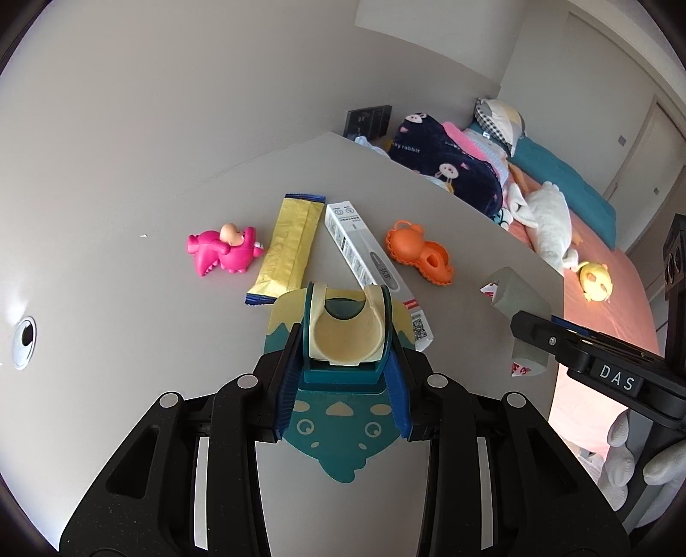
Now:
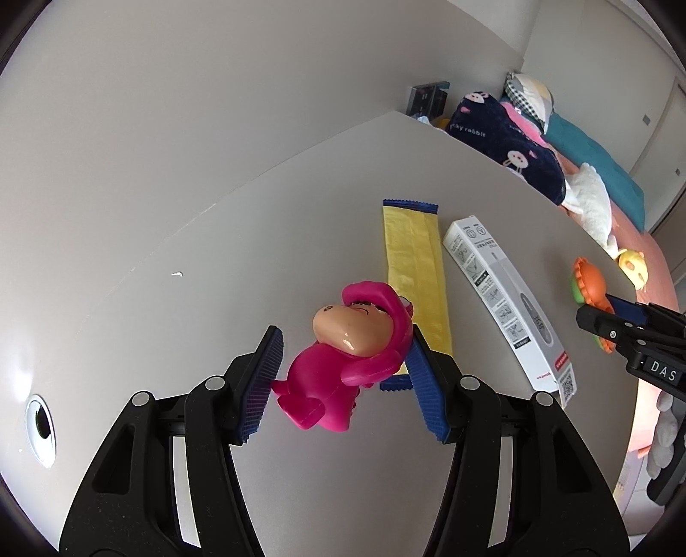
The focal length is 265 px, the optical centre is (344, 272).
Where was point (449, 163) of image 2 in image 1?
[359, 170]
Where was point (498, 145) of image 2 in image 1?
[431, 160]
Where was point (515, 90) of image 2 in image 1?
[483, 114]
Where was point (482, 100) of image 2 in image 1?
[421, 120]
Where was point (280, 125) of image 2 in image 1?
[224, 142]
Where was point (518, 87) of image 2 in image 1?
[487, 111]
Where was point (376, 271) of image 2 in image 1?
[266, 237]
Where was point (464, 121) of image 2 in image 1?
[401, 140]
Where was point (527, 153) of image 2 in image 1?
[459, 165]
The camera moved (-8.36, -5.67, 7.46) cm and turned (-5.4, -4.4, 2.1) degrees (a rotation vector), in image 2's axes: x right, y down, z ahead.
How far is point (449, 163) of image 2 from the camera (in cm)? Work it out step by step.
Same point in image 1: (359, 170)
Lens distortion: too large to triangulate
Estimated depth ≈ 28.3 cm
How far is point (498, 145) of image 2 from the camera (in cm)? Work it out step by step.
Same point in image 1: (431, 160)
Lens distortion: too large to triangulate
Estimated depth ≈ 42.2 cm
